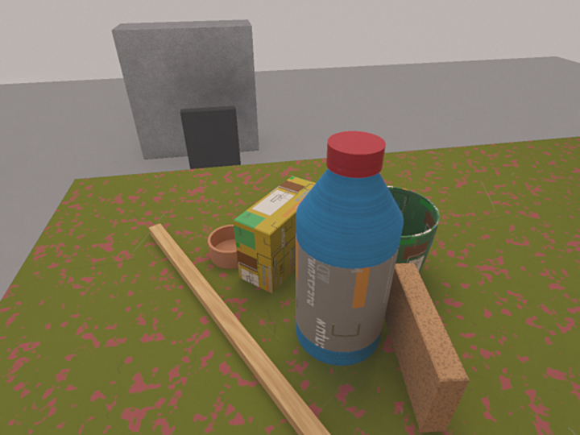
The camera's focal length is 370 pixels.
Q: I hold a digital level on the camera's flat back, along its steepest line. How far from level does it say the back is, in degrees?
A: 55
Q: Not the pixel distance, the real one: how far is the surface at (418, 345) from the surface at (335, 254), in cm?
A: 7.5
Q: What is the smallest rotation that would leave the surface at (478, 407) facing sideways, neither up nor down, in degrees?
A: 90
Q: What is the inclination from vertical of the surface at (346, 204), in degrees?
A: 32
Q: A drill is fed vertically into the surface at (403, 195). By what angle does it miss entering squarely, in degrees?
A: 90
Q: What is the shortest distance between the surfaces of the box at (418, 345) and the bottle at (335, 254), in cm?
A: 0.6
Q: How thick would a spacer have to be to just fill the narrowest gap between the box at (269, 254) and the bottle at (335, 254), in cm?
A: 2.9
